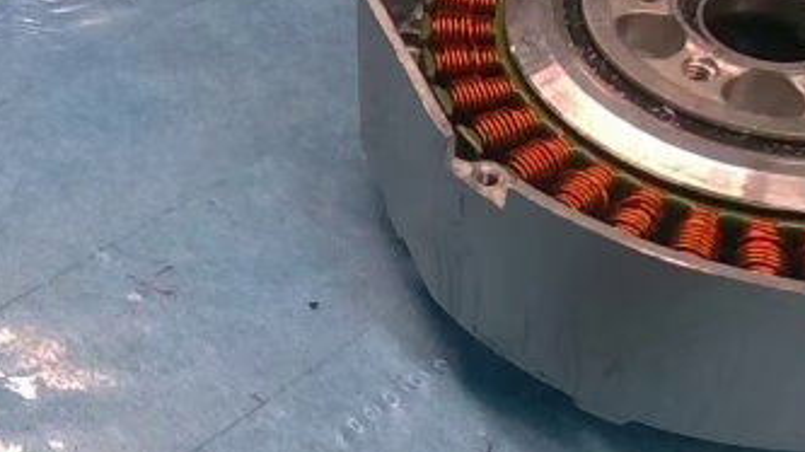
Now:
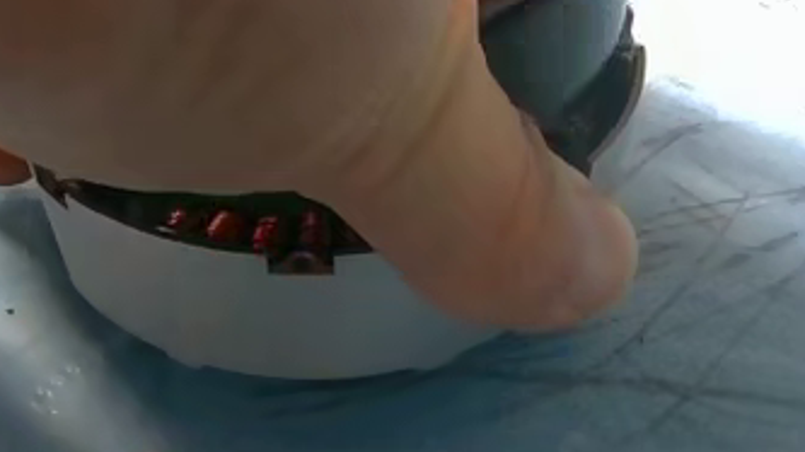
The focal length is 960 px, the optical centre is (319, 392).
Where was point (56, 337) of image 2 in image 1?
[368, 347]
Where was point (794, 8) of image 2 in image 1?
out of view
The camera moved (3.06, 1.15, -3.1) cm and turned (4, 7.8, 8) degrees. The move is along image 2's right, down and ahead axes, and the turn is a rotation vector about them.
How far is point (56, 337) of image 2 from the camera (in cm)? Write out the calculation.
Match in image 1: (368, 347)
Lens distortion: small
With the camera's turn undone = (368, 347) rotated by (-4, -7.8, -8) degrees = (235, 417)
Shift in x = 235 - 56 = 179 px
Pixels from centre = 235 - 319 = -84 px
Depth = (focal length × move right - pixels from centre × move ahead) / shift = (960 × 3.06 - (-84) × (-3.1)) / 179 = (2937.6 - 260.4) / 179 = 2677.2 / 179 = 15.0 cm
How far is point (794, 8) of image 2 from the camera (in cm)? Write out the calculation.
Match in image 1: out of view, so can't triangulate
Estimated depth ≈ 20.9 cm
